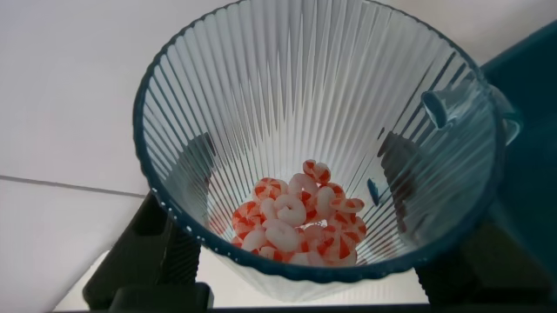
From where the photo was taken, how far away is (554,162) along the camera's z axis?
196 mm

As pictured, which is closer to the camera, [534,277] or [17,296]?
[534,277]

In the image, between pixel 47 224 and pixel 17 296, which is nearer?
pixel 47 224

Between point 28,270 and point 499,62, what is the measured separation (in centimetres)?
61.7

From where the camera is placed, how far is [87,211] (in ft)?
1.295

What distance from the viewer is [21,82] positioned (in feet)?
0.873

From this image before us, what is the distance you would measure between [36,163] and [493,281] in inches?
15.90

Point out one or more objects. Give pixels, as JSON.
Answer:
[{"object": "cup", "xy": [322, 96]}, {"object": "solid", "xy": [299, 221]}]

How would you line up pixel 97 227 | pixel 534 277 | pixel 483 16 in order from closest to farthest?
pixel 534 277, pixel 483 16, pixel 97 227

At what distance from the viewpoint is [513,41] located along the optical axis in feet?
0.756

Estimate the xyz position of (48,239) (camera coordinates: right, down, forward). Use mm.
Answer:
(-323, 121, 399)

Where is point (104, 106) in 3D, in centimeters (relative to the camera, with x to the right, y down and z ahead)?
(-18.5, -5.4, 30.5)

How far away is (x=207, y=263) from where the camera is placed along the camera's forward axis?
1.157ft

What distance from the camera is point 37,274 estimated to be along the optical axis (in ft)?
1.454

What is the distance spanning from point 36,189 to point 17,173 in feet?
0.099

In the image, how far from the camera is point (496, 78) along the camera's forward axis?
0.167m

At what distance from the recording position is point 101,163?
34.8 centimetres

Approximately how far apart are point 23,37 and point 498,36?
415 mm
